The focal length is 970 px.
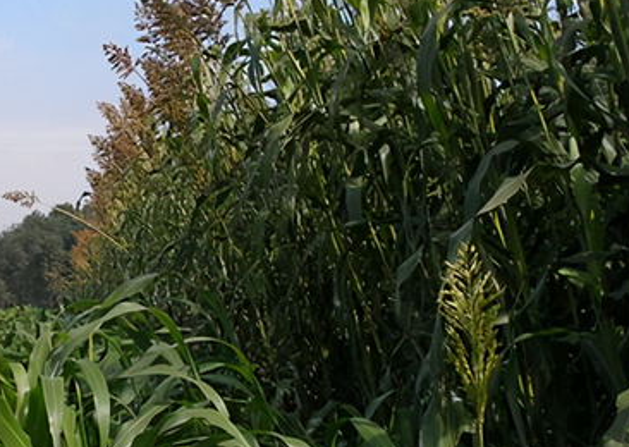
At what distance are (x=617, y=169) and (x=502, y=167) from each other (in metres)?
0.26

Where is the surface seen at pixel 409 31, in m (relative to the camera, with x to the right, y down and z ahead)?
(0.18, -0.37, 1.88)

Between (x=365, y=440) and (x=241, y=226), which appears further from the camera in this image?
(x=241, y=226)

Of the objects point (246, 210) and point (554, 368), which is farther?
point (246, 210)

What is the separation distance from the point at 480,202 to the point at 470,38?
1.12 ft

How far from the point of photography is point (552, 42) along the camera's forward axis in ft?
4.94

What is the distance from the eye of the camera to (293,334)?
84.7 inches

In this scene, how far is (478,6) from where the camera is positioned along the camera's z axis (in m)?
1.58

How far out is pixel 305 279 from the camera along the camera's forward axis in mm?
2112

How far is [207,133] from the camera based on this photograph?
2.60 meters

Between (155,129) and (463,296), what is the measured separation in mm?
2653

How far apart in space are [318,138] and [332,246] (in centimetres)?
22

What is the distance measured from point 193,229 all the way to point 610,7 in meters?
1.20

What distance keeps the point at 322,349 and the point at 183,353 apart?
0.58 m

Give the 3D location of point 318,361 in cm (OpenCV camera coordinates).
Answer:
(1, 30, 212)

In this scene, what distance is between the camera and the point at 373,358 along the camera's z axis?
201 cm

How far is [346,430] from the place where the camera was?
1973 mm

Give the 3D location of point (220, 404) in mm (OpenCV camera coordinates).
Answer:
(-135, 262, 1398)

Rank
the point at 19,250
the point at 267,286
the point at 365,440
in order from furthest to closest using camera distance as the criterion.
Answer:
the point at 19,250 → the point at 267,286 → the point at 365,440

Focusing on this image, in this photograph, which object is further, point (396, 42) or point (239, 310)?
point (239, 310)

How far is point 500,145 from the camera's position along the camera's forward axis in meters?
1.44

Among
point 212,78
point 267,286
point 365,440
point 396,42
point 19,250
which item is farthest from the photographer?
point 19,250

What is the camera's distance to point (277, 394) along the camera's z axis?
200 cm
